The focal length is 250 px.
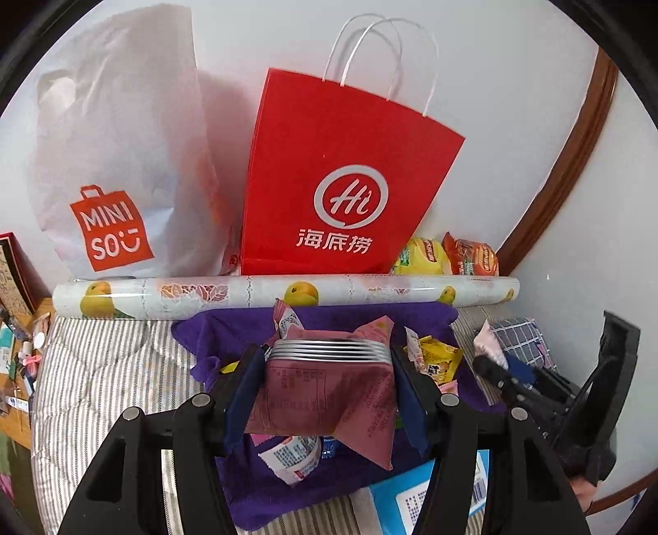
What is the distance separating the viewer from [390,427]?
3.76 inches

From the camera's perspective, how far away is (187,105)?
6.30 inches

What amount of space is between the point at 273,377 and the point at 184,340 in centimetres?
20.1

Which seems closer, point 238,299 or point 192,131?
point 192,131

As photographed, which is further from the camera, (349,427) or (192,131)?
(192,131)

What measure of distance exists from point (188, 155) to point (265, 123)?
0.077 m

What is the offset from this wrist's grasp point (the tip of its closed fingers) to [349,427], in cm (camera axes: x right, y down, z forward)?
(1.2, 3.0, -2.8)

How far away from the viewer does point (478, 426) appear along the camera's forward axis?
63 millimetres

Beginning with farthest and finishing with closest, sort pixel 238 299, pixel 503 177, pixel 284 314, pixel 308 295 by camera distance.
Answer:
1. pixel 503 177
2. pixel 308 295
3. pixel 238 299
4. pixel 284 314

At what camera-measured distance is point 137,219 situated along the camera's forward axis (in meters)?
0.190

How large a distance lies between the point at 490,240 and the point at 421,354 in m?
0.490

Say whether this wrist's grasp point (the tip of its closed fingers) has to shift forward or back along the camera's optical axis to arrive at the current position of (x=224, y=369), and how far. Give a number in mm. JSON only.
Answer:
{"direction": "forward", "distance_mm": 93}

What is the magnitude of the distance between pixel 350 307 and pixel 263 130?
0.226 m

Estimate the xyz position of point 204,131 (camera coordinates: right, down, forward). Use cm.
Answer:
(-12.8, -16.4, 21.1)

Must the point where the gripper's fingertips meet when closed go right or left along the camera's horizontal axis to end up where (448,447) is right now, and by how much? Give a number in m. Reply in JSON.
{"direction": "right", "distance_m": 0.035}

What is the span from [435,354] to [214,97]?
42.5 cm

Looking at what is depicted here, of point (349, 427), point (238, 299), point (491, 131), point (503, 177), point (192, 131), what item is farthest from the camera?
point (503, 177)

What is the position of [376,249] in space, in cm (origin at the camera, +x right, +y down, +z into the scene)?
(7.1, -4.9, 33.4)

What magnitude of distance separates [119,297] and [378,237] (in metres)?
0.323

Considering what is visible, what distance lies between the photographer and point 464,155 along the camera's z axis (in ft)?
1.209

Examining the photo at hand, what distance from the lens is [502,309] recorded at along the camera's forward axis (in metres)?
0.494

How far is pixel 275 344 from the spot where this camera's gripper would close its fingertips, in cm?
3.0

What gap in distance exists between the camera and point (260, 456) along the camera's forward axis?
0.159 m

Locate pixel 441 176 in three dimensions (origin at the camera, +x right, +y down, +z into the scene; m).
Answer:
(0.143, -0.132, 0.264)

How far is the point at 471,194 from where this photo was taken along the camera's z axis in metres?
0.443

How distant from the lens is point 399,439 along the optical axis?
24.0cm

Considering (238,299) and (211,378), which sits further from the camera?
(238,299)
